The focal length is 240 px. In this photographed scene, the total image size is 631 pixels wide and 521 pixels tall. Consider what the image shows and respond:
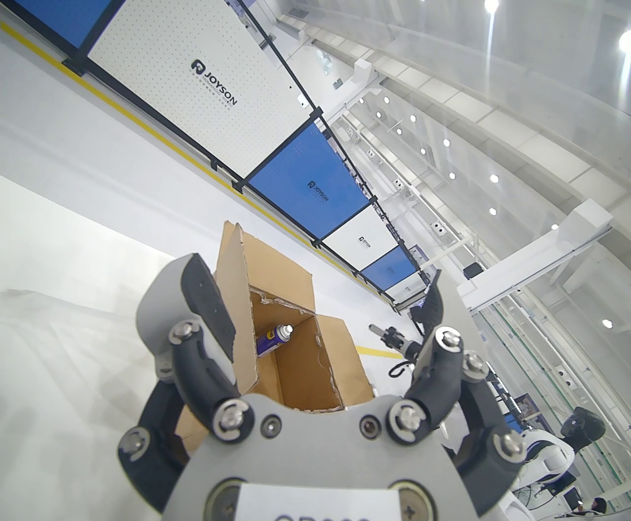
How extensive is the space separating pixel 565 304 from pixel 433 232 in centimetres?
415.9

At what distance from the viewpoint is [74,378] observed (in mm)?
299

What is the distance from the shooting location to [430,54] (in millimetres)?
5101

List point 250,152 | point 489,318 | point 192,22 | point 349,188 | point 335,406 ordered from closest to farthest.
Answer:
1. point 335,406
2. point 192,22
3. point 250,152
4. point 349,188
5. point 489,318

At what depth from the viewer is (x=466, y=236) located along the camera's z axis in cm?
660.4

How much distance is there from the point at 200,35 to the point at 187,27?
10.1 centimetres

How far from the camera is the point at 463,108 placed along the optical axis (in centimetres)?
512.1

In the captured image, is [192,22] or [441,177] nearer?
[192,22]

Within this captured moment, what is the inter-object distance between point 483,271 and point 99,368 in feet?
23.969

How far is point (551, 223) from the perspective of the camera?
15.942ft

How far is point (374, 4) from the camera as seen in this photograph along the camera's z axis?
513.9 cm

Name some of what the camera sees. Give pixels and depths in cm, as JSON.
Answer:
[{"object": "box", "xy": [296, 345], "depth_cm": 61.1}, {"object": "can", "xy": [275, 339], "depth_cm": 55.4}]

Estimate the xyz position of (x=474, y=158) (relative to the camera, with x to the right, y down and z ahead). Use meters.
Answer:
(3.784, -2.537, 5.620)

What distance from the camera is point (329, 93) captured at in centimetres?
639.3

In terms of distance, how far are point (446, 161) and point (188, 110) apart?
6.735m

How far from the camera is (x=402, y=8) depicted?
4817mm

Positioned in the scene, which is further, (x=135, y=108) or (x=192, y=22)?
(x=135, y=108)

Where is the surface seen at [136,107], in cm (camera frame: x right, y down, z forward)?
(-155.0, -130.2, 187.6)
